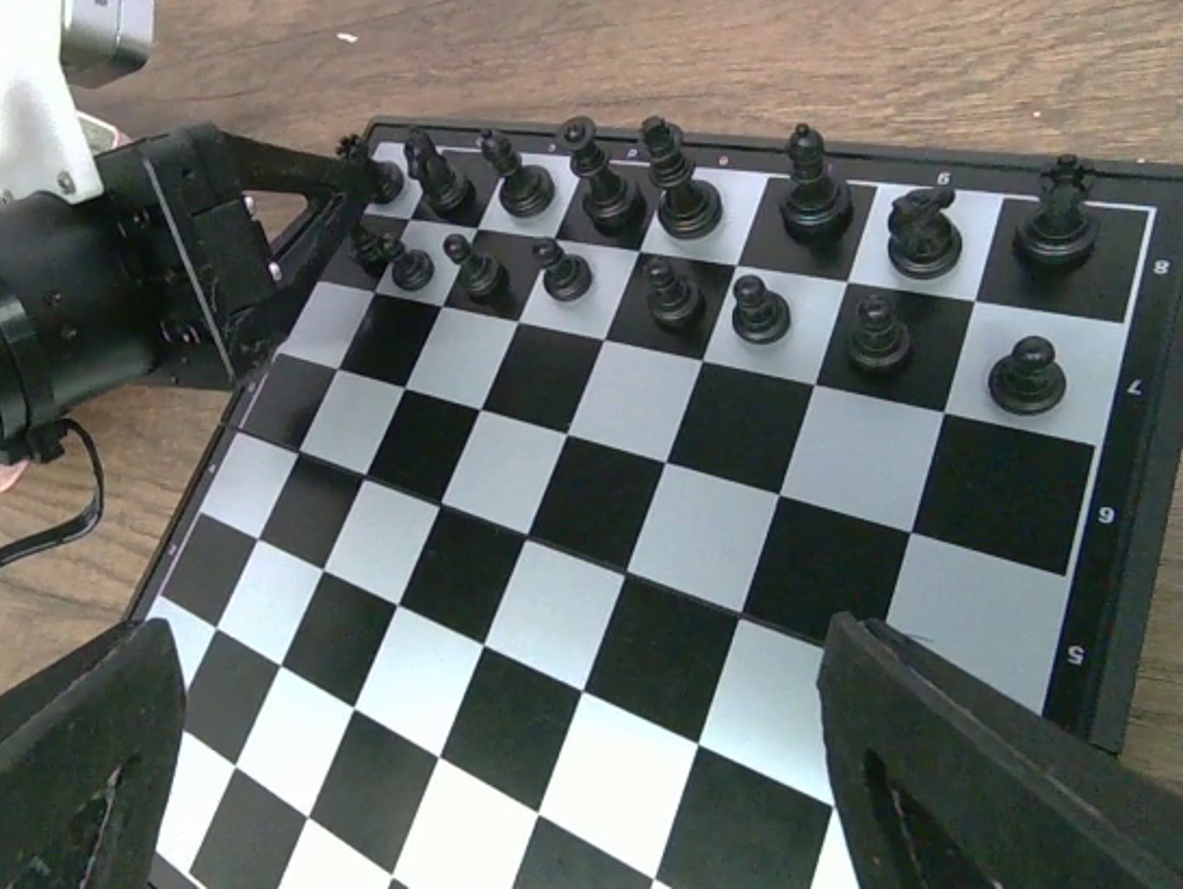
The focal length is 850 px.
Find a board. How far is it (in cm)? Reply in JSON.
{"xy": [505, 569], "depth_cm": 24.3}
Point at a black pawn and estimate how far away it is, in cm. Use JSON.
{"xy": [1025, 378], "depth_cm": 19.3}
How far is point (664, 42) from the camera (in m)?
0.322
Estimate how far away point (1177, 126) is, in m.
0.227
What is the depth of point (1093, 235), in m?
0.205
